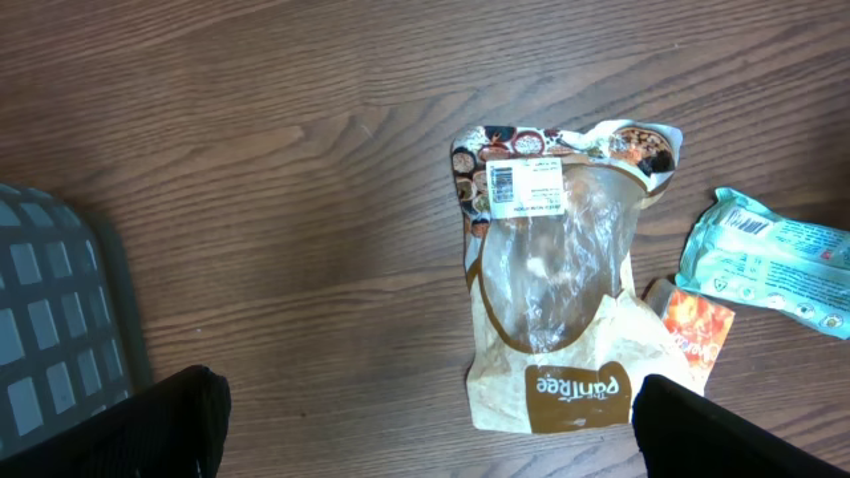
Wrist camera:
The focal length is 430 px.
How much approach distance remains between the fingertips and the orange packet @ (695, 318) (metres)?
0.170 metres
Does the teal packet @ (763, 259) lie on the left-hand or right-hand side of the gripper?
Right
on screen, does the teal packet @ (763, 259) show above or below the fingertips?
Above
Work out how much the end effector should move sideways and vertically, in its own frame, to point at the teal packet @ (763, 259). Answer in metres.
0.233 metres to the right, 0.070 metres down
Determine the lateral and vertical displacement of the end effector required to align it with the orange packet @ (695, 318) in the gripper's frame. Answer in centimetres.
18.5 centimetres to the right, 10.5 centimetres down
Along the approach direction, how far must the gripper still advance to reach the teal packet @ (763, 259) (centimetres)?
18.9 centimetres
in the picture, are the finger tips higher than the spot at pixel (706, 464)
Yes
